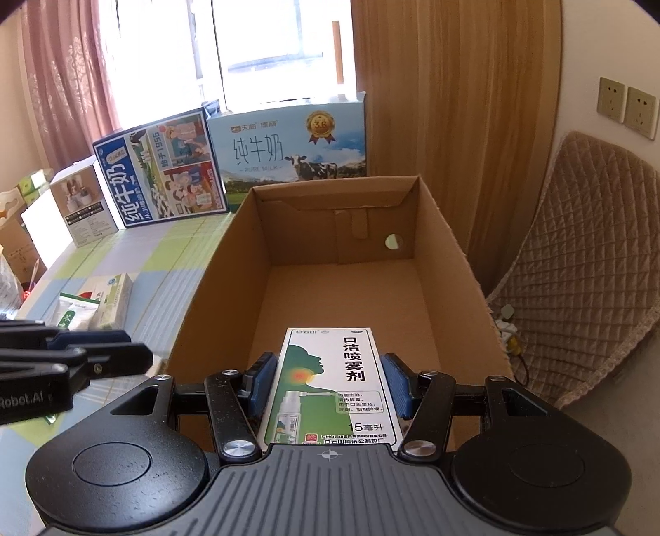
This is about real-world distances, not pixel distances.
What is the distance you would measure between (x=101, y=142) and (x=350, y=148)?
50.6cm

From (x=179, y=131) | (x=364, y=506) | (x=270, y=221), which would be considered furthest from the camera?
(x=179, y=131)

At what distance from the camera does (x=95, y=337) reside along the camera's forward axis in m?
0.14

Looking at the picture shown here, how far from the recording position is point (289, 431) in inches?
4.03

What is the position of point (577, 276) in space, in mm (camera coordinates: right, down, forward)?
(500, -19, 475)

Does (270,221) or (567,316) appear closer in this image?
(270,221)

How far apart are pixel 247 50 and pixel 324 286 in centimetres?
294.1

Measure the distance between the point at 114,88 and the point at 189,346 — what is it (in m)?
1.66

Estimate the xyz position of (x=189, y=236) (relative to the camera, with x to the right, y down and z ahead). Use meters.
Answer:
(-0.268, -0.093, 0.544)

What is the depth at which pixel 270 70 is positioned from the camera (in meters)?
2.35

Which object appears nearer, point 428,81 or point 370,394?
point 370,394

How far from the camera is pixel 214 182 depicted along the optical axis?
1.785 ft

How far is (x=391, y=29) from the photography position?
432 mm

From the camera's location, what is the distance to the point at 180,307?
40.4 cm

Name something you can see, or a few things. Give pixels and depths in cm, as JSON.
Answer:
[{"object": "cardboard box", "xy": [342, 264], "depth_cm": 43.4}, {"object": "spray box", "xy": [330, 384], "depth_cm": 11.8}]

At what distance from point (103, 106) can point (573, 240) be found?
1961 mm

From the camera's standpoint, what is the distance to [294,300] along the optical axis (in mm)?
392

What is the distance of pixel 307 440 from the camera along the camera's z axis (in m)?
0.10
